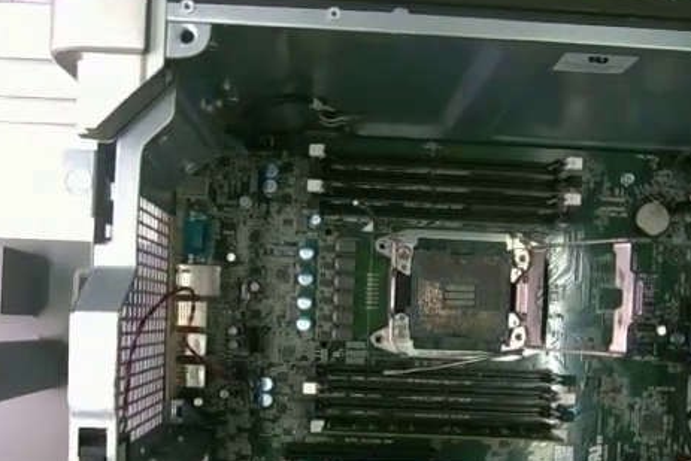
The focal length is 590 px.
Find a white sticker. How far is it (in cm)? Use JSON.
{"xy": [597, 63], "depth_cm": 24.4}
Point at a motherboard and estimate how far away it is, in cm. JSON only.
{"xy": [394, 302], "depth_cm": 35.2}
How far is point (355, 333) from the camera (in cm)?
35.5
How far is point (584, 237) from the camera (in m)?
0.358
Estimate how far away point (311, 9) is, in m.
0.202
